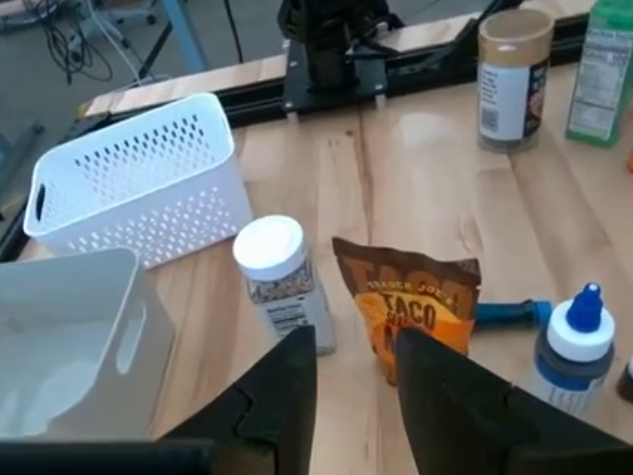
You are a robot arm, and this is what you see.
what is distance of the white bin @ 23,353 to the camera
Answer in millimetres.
About 428 millimetres.
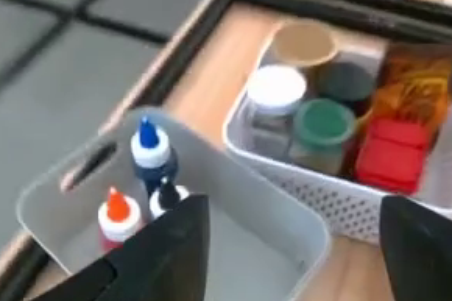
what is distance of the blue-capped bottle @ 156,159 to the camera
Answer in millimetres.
About 364 millimetres.
